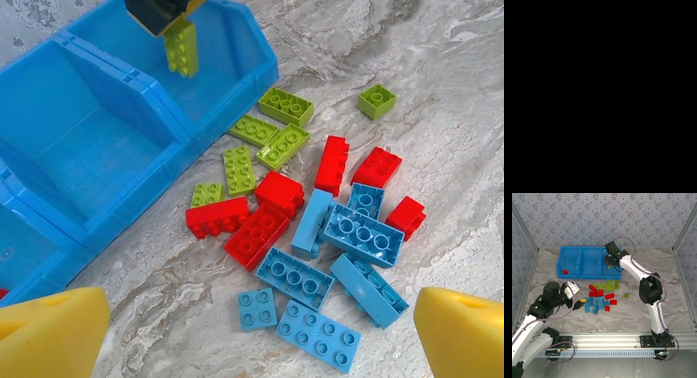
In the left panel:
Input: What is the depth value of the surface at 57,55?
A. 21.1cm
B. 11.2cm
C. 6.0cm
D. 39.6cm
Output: D
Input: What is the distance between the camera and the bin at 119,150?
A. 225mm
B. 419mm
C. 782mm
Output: B
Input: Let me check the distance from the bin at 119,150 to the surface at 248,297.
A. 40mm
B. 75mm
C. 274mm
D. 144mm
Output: C
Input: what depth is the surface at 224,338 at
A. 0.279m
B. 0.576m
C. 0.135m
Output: A
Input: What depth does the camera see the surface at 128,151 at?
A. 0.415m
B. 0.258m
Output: A
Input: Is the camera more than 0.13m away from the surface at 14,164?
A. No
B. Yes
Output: B
